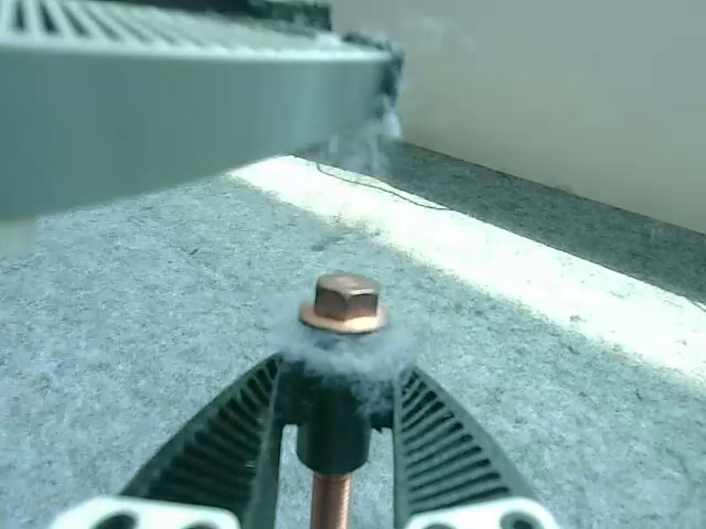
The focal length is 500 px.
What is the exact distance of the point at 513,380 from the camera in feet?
0.92

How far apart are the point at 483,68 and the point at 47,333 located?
1.382 feet

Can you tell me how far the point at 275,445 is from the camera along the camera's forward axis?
98mm

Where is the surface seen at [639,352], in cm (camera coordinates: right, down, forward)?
(16.4, 5.2, 30.0)

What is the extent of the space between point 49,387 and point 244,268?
0.14 metres

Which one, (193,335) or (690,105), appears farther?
(690,105)

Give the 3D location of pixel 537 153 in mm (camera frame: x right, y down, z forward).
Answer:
(166, -108, 481)

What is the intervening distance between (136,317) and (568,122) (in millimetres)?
389

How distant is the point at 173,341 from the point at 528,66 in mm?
377

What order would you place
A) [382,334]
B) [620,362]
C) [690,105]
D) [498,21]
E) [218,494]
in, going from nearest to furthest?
1. [218,494]
2. [382,334]
3. [620,362]
4. [690,105]
5. [498,21]

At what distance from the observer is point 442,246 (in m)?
0.39

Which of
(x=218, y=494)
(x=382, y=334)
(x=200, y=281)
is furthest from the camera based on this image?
(x=200, y=281)

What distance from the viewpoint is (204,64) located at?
0.06m

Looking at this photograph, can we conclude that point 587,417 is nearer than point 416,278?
Yes

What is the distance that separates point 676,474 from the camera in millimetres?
234

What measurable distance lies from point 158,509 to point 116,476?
0.19m

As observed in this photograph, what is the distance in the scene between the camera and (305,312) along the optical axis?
10.8 cm

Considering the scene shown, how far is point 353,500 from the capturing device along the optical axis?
0.738ft

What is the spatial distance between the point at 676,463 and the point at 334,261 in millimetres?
238

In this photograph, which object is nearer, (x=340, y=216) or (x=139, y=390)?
(x=139, y=390)

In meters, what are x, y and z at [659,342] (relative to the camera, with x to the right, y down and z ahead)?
(0.181, 0.047, 0.308)

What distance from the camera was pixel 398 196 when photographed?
1.507ft

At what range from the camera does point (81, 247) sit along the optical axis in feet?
1.26
